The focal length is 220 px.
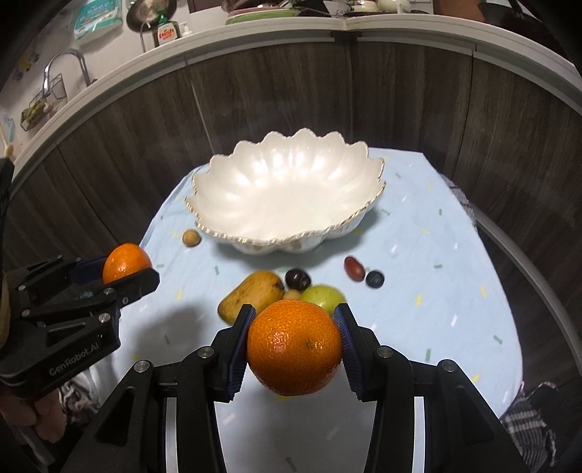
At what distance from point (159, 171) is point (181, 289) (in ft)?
1.305

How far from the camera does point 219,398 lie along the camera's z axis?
6.0 cm

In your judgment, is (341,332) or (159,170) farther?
(159,170)

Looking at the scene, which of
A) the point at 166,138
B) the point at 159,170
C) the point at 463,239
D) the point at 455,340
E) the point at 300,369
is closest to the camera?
the point at 300,369

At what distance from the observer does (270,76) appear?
439mm

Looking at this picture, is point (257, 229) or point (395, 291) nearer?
point (395, 291)

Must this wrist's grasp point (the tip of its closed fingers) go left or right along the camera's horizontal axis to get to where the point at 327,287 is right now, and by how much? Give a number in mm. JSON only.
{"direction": "right", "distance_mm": 29}

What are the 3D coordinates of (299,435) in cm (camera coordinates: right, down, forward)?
(0.4, 16.2, 14.7)

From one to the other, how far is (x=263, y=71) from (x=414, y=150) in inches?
16.69

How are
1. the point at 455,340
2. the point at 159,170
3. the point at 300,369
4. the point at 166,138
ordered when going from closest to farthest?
the point at 300,369, the point at 455,340, the point at 166,138, the point at 159,170

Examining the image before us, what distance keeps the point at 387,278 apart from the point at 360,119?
563 millimetres

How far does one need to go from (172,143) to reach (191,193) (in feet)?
0.621

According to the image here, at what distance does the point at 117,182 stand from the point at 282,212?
0.483 metres

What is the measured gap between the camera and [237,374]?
2.92 inches

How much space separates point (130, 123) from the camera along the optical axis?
36.2cm

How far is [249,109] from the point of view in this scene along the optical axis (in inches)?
19.12

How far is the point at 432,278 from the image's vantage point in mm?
228

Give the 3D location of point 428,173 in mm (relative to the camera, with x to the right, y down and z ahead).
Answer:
(257, -147, 355)

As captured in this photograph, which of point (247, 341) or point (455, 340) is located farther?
point (455, 340)

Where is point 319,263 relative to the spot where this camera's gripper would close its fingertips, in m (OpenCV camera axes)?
(0.029, -0.021, 0.140)

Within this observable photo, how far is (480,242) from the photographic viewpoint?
0.240m

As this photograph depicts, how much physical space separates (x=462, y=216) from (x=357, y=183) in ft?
0.591

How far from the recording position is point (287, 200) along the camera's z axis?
347 millimetres

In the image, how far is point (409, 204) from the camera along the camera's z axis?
0.315 meters

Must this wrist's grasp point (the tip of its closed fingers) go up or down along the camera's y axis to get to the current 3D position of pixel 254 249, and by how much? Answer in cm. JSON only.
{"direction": "up", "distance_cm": 3.7}

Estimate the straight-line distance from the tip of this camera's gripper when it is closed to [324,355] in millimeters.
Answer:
45

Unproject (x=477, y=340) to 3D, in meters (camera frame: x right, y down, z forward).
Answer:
(0.198, 0.096, 0.166)
